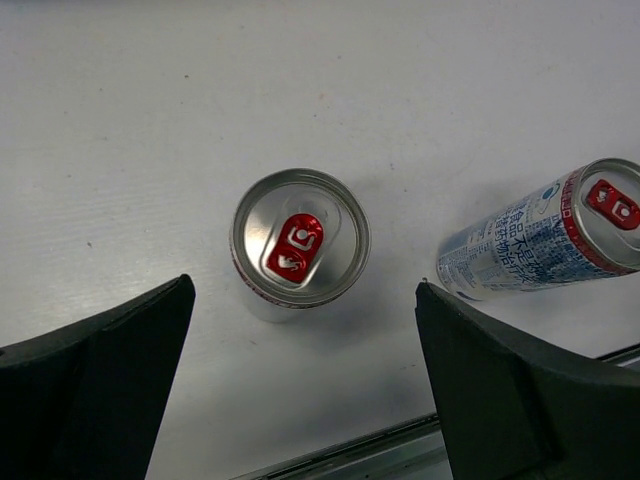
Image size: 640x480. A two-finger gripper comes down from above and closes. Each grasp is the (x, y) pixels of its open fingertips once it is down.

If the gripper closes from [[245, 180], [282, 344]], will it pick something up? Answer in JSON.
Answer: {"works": true}

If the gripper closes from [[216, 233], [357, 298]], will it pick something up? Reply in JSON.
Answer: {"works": true}

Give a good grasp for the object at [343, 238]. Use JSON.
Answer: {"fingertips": [[217, 212], [370, 290]]}

